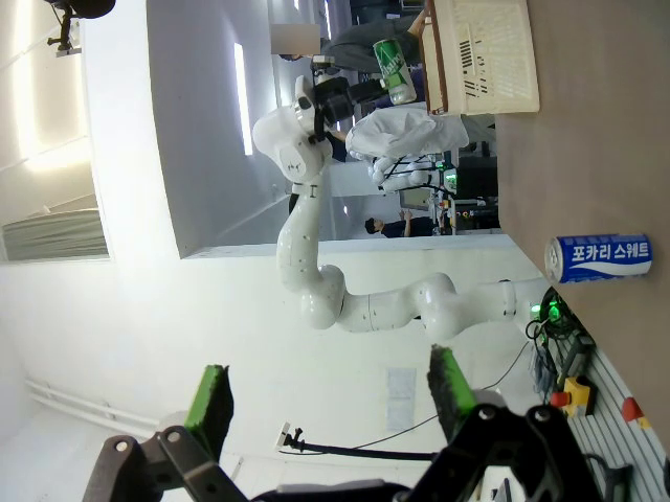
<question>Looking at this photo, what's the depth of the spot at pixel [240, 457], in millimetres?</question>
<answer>The spot at pixel [240, 457] sits about 2817 mm away.</answer>
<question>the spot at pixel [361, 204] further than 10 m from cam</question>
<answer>no</answer>
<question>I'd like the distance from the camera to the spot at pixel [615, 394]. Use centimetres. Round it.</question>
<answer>It's roughly 57 cm from the lens.</answer>
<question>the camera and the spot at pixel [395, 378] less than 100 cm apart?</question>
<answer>no</answer>
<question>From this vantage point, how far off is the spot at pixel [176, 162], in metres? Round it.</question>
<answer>I'd estimate 2.21 m.</answer>
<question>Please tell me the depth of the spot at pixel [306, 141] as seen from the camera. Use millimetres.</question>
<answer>Somewhere near 789 mm.</answer>
